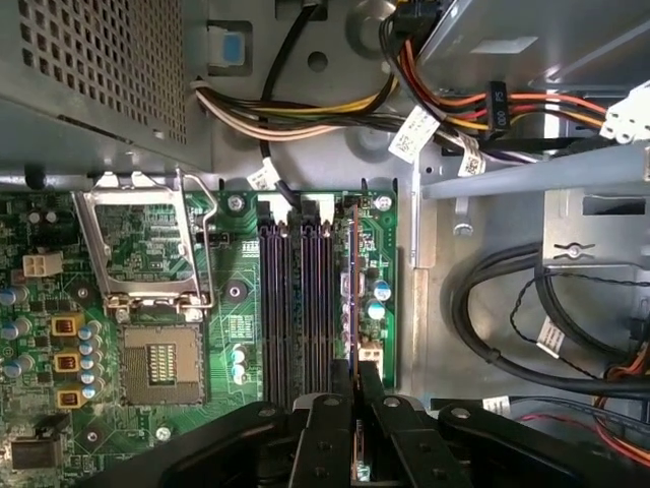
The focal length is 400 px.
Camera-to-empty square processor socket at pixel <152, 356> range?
20.1 centimeters.
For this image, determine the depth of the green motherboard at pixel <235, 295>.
20.0 centimeters.
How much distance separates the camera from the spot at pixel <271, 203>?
18.4 centimeters.
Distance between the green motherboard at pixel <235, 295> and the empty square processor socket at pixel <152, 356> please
5.2 centimeters.
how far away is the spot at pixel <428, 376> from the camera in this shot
22.3 centimeters.
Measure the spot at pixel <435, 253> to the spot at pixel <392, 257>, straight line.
2.3 centimeters.
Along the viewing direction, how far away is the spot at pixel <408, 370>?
21.9 centimeters.
